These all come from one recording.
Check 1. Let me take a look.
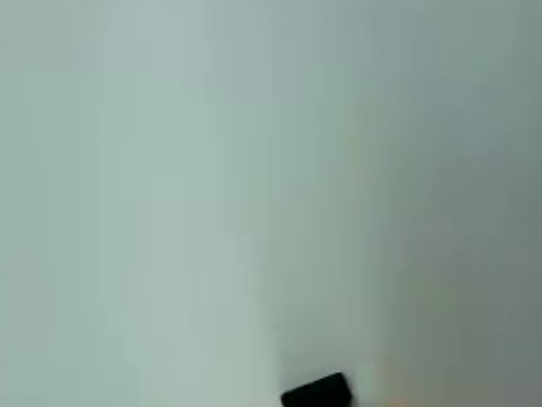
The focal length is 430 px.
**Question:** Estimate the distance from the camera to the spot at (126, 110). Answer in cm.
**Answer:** 15.0 cm.

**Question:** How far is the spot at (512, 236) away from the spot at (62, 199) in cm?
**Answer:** 16.2 cm.

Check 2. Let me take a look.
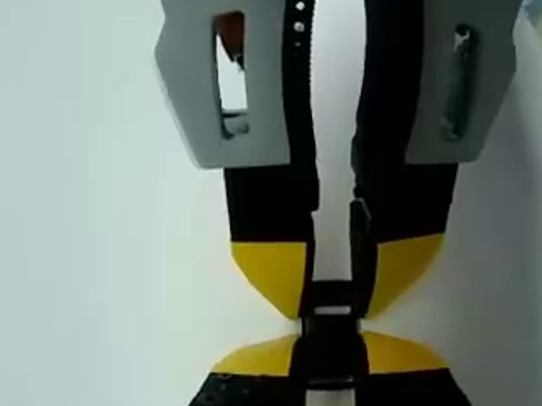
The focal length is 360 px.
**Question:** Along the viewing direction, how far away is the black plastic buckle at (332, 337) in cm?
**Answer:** 12.5 cm.

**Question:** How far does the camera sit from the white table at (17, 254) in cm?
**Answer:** 15.5 cm.

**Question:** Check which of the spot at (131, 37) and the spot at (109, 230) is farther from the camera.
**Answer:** The spot at (131, 37).

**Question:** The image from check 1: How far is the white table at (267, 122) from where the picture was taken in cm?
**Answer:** 14.3 cm.

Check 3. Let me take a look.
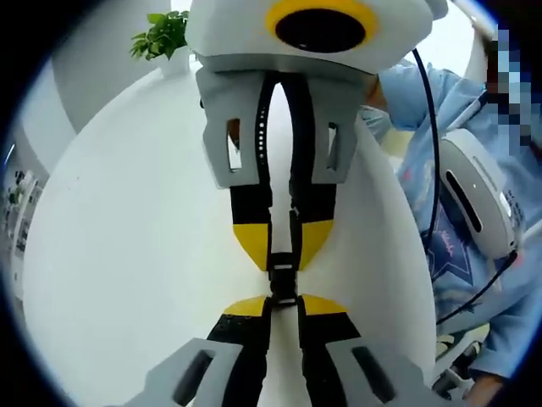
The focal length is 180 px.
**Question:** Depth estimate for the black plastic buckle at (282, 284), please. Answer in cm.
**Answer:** 12.7 cm.

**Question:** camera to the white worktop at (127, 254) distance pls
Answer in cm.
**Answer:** 13.7 cm.

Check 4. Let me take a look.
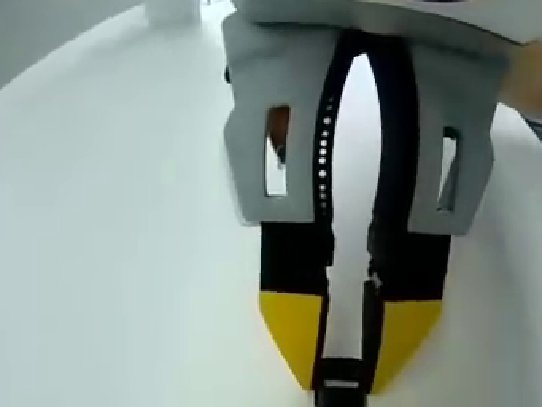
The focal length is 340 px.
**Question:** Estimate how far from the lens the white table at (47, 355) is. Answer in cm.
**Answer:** 14.7 cm.

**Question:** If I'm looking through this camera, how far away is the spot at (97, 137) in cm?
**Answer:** 31.1 cm.

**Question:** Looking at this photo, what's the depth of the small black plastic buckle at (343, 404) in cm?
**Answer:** 11.1 cm.

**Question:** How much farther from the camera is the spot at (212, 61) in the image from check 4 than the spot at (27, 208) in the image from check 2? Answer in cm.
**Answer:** 26.7 cm.

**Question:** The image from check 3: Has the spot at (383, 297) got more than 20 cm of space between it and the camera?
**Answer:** No.

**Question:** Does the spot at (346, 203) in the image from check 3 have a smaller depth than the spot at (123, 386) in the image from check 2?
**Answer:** No.

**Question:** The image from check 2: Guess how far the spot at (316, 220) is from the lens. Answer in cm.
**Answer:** 15.1 cm.

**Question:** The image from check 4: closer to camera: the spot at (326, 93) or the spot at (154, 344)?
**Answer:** The spot at (326, 93).

